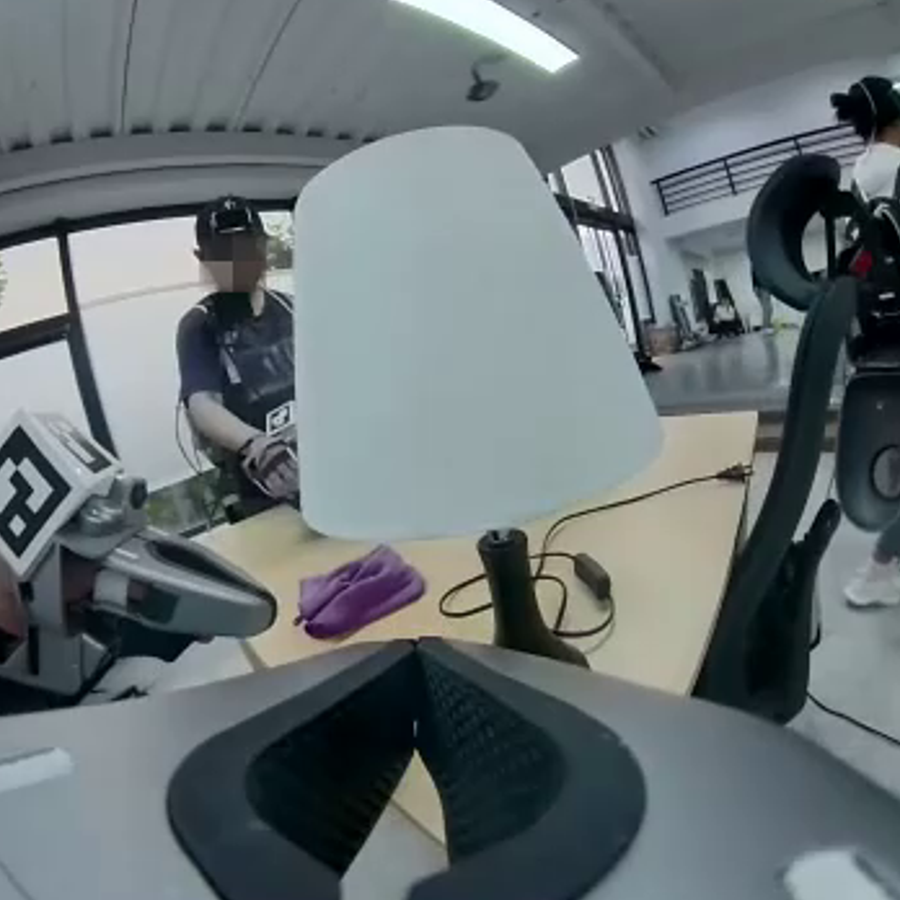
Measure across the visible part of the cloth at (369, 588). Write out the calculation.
Physical size: about 14.5 cm
Edges: (299, 619), (415, 569)
Size in pixels = sqrt((415 - 299)^2 + (619 - 569)^2) = 126 px
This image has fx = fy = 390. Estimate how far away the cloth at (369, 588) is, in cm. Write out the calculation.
Depth = focal length * physical size / size in pixels = 390 * 14.5 / 126 = 44.9 cm
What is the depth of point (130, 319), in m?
2.065
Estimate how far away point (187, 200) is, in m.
2.164
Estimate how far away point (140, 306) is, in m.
2.098
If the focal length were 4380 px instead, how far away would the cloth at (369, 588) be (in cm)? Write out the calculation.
Depth = focal length * physical size / size in pixels = 4380 * 14.5 / 126 = 504.0 cm
